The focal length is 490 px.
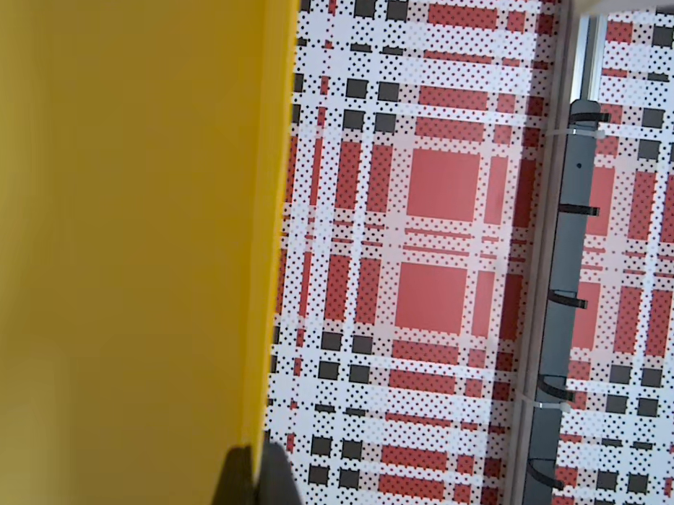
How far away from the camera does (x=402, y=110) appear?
1.724 feet

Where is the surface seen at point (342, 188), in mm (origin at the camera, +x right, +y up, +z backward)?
(3, 66, -527)

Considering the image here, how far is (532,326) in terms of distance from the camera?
1.821 ft

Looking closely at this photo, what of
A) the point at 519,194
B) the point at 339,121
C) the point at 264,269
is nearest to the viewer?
the point at 264,269

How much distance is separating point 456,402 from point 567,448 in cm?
12.8

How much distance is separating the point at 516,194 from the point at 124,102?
0.51 m

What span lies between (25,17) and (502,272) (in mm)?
531

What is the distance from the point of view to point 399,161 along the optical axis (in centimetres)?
53.3

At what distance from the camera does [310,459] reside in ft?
1.84

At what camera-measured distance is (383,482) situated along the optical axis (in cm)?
57.7

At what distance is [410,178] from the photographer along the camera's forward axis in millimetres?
537

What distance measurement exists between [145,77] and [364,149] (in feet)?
1.42

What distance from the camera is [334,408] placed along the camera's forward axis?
0.56 m

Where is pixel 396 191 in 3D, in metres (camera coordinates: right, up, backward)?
(0.060, 0.064, -0.537)

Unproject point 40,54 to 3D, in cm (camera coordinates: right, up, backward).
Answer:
(-6.9, 4.4, -10.0)

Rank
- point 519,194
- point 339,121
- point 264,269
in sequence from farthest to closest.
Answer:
point 519,194 > point 339,121 > point 264,269

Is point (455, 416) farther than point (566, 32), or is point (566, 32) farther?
point (455, 416)

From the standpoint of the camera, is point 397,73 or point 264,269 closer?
point 264,269

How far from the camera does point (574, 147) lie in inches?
20.33

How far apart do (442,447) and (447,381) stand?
6.8 cm

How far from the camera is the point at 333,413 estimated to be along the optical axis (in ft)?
1.83

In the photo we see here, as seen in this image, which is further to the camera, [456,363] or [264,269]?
[456,363]

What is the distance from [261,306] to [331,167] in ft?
1.43
